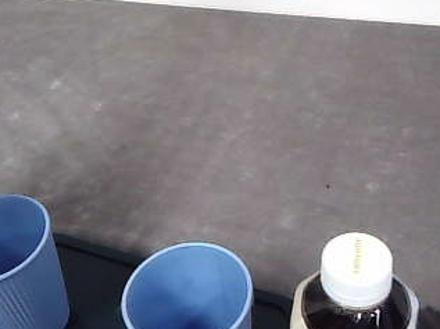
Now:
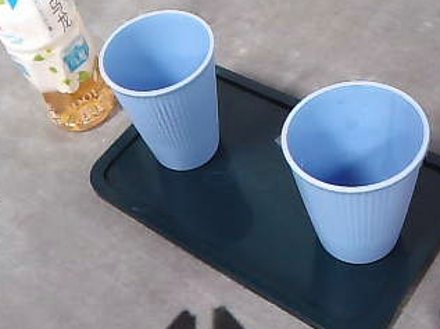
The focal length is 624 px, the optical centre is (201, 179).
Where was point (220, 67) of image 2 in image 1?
[64, 235]
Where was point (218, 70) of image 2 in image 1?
[62, 239]
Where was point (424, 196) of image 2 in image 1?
out of view
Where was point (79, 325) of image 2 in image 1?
out of view
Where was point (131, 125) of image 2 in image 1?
out of view
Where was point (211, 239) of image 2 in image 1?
out of view
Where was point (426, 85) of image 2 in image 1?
[254, 229]
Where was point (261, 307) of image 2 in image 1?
out of view
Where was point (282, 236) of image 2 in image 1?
out of view
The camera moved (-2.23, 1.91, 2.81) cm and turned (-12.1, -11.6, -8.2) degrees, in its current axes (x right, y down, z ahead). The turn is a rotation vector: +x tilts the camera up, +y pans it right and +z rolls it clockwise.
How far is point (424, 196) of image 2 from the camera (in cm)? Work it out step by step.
Same point in image 1: out of view, so can't triangulate
Depth by eye: about 45.3 cm
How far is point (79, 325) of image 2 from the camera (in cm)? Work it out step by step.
Same point in image 1: out of view, so can't triangulate
Depth by eye: about 45.0 cm
